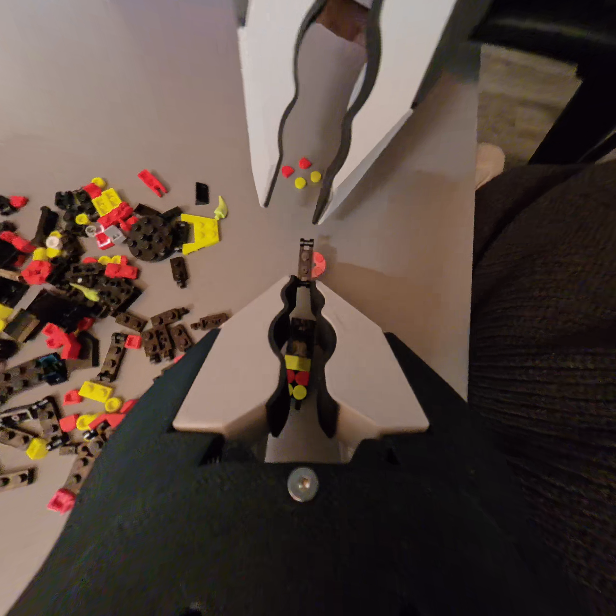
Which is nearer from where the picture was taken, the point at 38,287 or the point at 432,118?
the point at 38,287

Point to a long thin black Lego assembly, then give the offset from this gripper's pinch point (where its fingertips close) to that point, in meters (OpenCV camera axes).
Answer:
(305,258), offset (-0.002, -0.014, -0.002)

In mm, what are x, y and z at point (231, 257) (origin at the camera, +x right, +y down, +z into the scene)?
(-53, -35, 179)

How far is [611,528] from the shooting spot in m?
0.09

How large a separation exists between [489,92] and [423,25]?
1728 millimetres

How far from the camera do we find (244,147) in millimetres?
203

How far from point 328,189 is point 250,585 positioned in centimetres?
13.4

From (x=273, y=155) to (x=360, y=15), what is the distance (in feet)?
0.29

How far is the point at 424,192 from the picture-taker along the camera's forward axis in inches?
7.97

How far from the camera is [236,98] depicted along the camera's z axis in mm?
215

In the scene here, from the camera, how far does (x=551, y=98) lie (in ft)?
4.21

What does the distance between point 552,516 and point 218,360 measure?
14.3cm

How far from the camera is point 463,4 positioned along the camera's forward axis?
0.303 feet

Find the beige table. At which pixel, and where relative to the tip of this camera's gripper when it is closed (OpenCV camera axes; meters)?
[116,83], offset (-0.156, -0.169, 0.059)

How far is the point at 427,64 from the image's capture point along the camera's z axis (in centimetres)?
10.1

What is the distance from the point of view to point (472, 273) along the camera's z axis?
189 millimetres

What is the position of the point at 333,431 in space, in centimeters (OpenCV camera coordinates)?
(0.8, 3.7, 7.7)

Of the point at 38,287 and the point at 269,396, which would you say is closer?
the point at 269,396

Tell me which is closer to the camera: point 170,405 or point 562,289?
point 170,405
